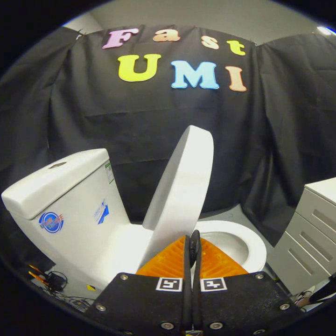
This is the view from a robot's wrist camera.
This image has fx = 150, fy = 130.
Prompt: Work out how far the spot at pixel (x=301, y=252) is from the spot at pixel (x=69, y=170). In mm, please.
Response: 706 mm

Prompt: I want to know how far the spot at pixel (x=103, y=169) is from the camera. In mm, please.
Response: 377 mm

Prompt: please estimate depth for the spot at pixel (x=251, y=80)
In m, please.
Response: 0.967 m

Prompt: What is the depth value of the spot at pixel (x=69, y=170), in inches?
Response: 9.6 in

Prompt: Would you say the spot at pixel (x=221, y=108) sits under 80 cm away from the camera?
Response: no

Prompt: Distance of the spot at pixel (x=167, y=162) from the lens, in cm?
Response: 101.7 cm

